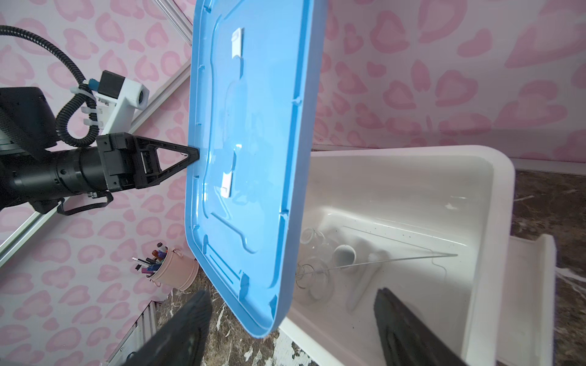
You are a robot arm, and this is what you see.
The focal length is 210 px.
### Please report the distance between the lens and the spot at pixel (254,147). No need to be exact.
~8 inches.

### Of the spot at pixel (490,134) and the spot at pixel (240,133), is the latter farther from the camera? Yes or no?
No.

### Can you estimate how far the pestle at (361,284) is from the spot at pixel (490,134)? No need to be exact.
~13 inches.

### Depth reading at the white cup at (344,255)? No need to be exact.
~15 inches.

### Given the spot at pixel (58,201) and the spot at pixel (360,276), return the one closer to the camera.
The spot at pixel (58,201).

